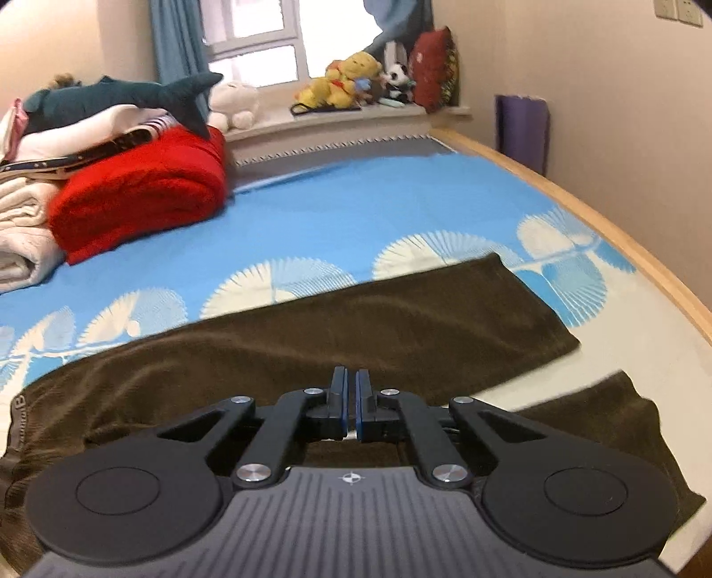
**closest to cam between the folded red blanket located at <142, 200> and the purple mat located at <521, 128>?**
folded red blanket

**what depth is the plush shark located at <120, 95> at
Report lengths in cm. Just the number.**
70.5

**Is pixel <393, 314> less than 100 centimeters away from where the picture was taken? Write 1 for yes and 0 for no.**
1

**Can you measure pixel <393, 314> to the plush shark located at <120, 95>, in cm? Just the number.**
105.3

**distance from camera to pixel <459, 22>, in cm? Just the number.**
96.6

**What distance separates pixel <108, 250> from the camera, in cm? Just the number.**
79.3

